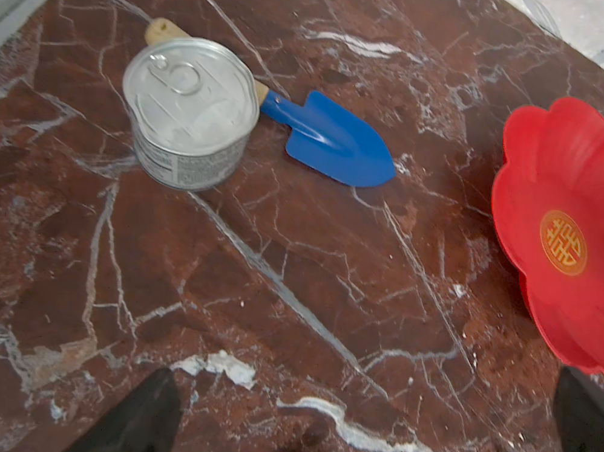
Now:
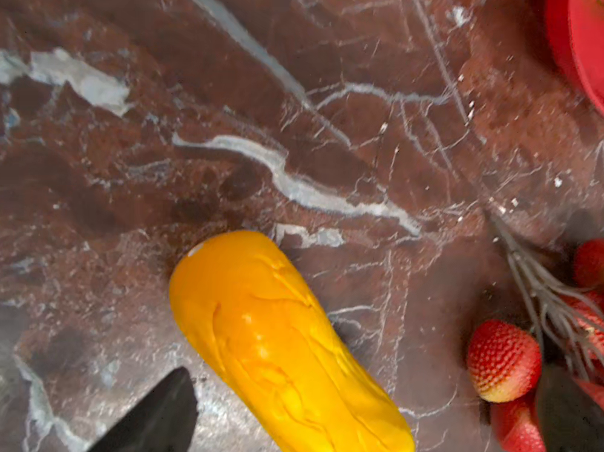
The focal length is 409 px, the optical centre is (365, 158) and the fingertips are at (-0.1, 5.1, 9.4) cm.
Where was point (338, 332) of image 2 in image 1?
out of view
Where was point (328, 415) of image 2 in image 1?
out of view
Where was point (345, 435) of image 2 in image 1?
out of view
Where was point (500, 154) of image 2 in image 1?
[503, 394]
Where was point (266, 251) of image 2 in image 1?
out of view
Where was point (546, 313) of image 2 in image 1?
out of view
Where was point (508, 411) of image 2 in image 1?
out of view
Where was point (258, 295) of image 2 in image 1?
out of view
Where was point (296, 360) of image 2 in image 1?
out of view
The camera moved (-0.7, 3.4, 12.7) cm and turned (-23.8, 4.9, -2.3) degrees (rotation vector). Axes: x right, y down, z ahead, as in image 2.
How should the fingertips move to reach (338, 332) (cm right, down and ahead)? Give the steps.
Same point in image 1: out of view, so can't triangulate
Depth ≈ 19.6 cm
Right of the camera ≈ -1.3 cm
Down from the camera ≈ 7.8 cm
From the fingertips = (right, down, depth) - fingertips = (-1.3, 7.8, 19.6) - (-0.1, 5.1, 9.4) = (-1.2, 2.7, 10.2) cm
Between the fingers? no
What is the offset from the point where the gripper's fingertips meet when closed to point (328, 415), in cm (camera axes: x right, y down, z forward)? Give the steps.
Same point in image 1: out of view, so can't triangulate
Depth ≈ 15.2 cm
Right of the camera ≈ -1.4 cm
Down from the camera ≈ 8.9 cm
From the fingertips = (right, down, depth) - fingertips = (-1.4, 8.9, 15.2) - (-0.1, 5.1, 9.4) = (-1.3, 3.8, 5.8) cm
Between the fingers? no
